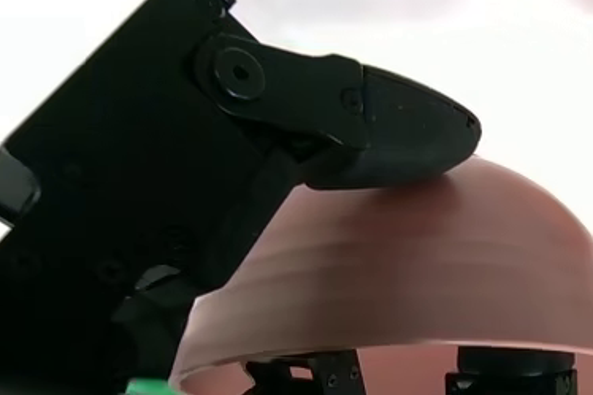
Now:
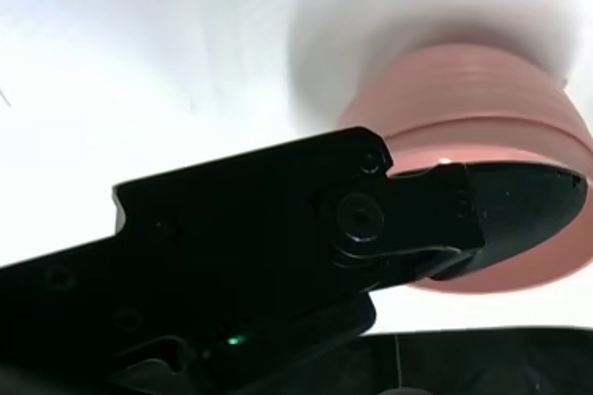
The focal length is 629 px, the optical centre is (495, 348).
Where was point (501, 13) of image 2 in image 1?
out of view
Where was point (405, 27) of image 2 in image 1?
out of view
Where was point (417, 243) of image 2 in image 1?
on the gripper
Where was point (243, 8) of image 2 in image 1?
out of view
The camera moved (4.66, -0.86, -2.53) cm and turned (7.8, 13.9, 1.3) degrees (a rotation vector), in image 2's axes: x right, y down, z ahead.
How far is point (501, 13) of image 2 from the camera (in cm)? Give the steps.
Same point in image 1: out of view, so can't triangulate
Estimated depth ≈ 24.2 cm
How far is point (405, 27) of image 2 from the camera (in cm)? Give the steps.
Same point in image 1: out of view, so can't triangulate
Estimated depth ≈ 24.2 cm
